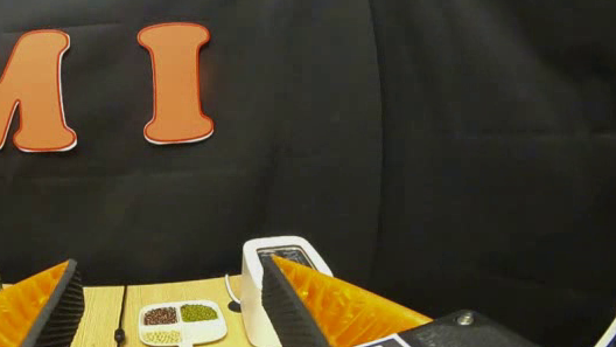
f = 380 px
Need depth of pixel x=313, y=168 from the camera.
a) 792cm b) 388cm c) 93cm d) 190cm
c
From this vantage point, how far off is pixel x=354, y=325?
a) 11cm b) 6cm c) 3cm d) 21cm
a
Please report the distance between the lens and pixel x=328, y=54.
a) 132cm b) 90cm
b
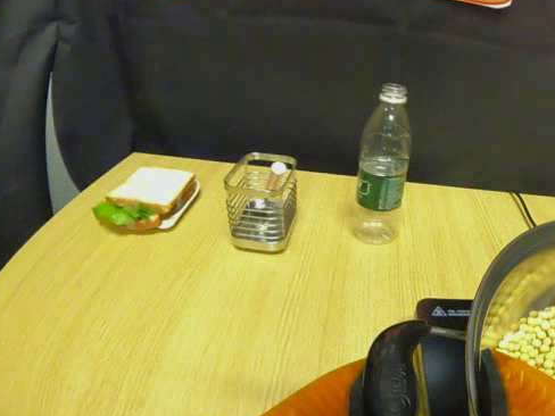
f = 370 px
Need depth of pixel x=298, y=375 from the camera.
a) 128cm b) 31cm c) 15cm d) 63cm
b
From this vantage point, how far off is pixel x=135, y=241?
a) 32cm b) 21cm c) 49cm
c
Please report the distance between the lens and pixel x=387, y=28.
a) 9cm b) 55cm c) 17cm d) 30cm
b
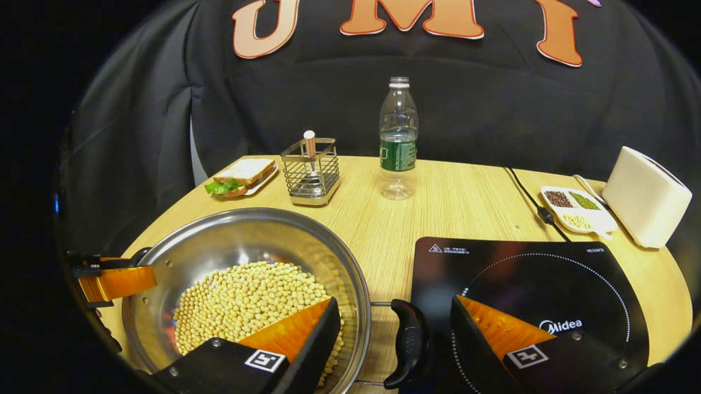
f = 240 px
Need depth of pixel x=208, y=211 from the camera.
a) 83cm b) 41cm c) 21cm
b
From this vantage point, how far off is pixel x=359, y=137?
a) 61cm b) 42cm
a
Please report the distance between the lens and pixel x=298, y=303.
a) 40cm b) 20cm
b
